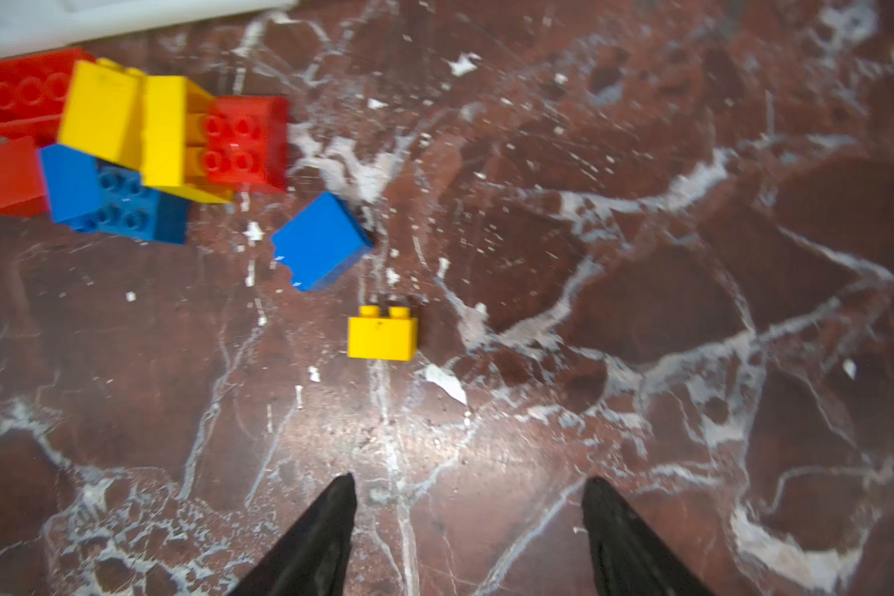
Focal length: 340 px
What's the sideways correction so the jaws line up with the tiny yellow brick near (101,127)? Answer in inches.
Close to 6.8 in to the left.
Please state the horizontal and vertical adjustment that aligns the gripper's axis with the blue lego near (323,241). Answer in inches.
Go 2.7 in to the left and 1.4 in up.
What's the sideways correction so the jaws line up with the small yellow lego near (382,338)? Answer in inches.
Close to 1.6 in to the left.
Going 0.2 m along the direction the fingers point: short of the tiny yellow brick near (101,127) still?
No
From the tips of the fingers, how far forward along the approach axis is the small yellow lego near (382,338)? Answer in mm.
Approx. 81 mm.
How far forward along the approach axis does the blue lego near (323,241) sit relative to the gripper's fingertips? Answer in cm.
Estimated 10.3 cm.
